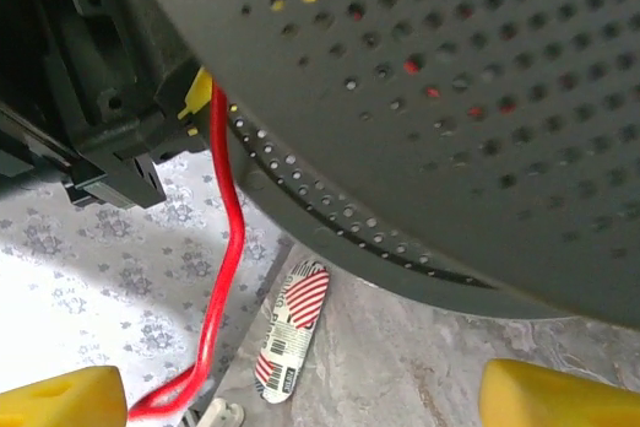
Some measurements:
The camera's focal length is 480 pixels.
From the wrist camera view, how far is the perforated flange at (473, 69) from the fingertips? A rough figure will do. Around 7 centimetres to the perforated flange at (473, 69).
